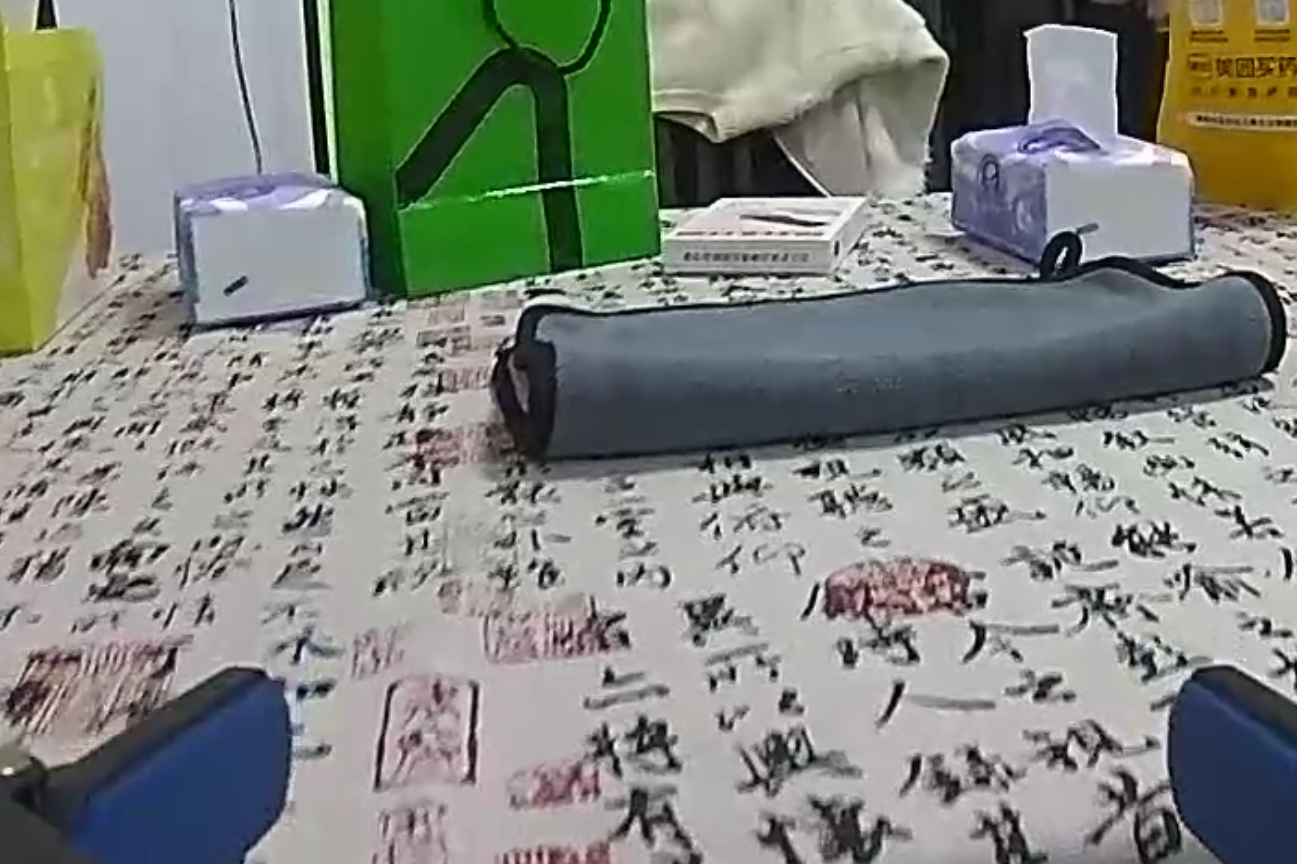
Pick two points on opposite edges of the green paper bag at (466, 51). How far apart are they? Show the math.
Actual size ≈ 18.3 cm
Edge pixels: (331, 59), (645, 42)
Size in pixels = √((645 − 331)² + (59 − 42)²) = 314 px
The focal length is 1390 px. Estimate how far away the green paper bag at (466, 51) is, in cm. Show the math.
Distance from the camera = focal length × actual size ÷ size in pixels = 1390 × 18.3 ÷ 314 = 81.0 cm
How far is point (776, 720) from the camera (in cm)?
29.6
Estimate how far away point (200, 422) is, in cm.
52.7
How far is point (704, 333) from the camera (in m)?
0.499
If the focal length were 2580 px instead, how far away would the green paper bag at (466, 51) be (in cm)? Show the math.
Distance from the camera = focal length × actual size ÷ size in pixels = 2580 × 18.3 ÷ 314 = 150.4 cm
